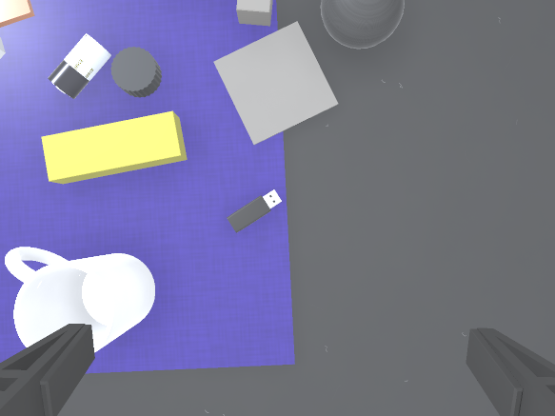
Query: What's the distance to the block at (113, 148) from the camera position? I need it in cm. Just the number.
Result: 38
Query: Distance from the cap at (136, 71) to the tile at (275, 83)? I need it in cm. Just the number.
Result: 12
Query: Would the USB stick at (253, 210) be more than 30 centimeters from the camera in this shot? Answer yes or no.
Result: Yes
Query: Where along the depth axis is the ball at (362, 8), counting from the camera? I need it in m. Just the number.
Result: 0.35
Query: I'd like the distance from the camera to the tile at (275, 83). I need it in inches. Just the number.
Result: 16
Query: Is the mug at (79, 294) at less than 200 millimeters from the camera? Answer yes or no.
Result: No
